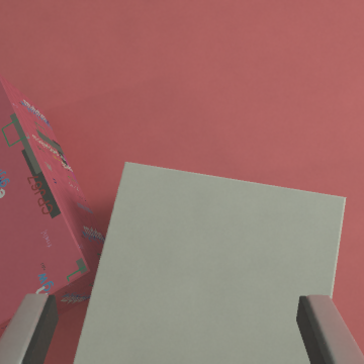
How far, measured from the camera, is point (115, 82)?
0.286 meters

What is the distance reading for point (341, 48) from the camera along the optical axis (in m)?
0.263

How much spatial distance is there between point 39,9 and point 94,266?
200 mm

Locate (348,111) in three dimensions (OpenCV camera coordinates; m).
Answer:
(0.094, -0.040, 0.252)

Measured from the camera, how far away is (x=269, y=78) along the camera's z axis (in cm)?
26.7

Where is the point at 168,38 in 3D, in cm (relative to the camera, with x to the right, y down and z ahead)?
(-0.9, -9.3, 28.7)

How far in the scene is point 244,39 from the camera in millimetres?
277

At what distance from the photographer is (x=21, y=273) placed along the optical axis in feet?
0.684

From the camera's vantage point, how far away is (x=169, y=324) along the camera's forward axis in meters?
0.186

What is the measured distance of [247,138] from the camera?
10.22 inches

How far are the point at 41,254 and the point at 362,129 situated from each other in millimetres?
182

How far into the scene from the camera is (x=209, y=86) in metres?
0.273

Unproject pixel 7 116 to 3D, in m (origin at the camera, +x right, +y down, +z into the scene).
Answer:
(-0.092, -0.034, 0.233)

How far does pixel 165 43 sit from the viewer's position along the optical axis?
11.29 inches

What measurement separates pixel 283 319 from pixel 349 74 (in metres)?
0.152
